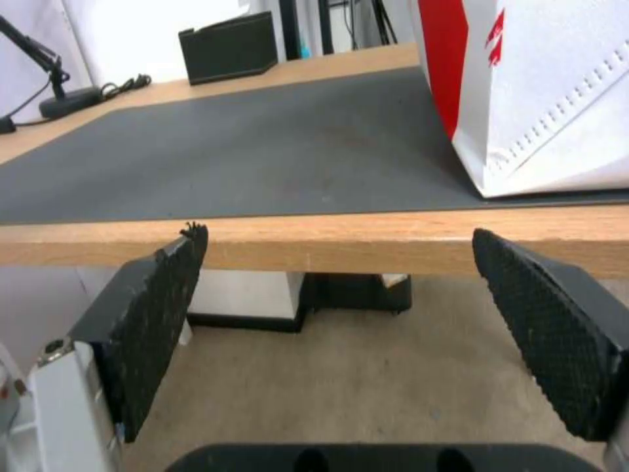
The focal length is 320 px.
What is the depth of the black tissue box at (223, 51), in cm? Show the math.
Real span ~ 22.0 cm
Edges: (185, 60), (275, 39)
Span in pixels = sqrt((275 - 185)**2 + (60 - 39)**2) = 92 px
Distance from the camera = focal length * real span / span in pixels = 320 * 22.0 / 92 = 76.5 cm
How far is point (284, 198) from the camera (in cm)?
29.1
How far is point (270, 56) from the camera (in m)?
0.796
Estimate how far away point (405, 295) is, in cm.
127.5
